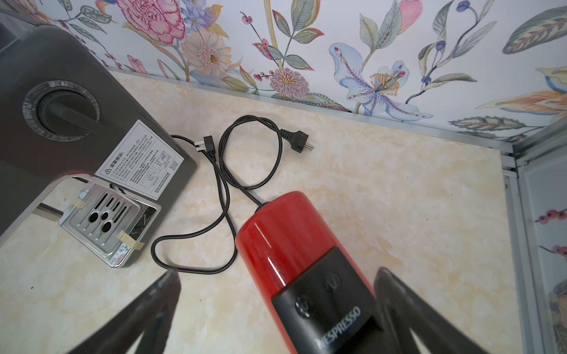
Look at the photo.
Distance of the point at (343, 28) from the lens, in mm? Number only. 310
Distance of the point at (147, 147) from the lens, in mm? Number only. 286
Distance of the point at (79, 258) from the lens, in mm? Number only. 362
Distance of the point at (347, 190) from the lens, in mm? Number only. 365
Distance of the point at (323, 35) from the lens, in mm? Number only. 329
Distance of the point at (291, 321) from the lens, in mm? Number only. 131
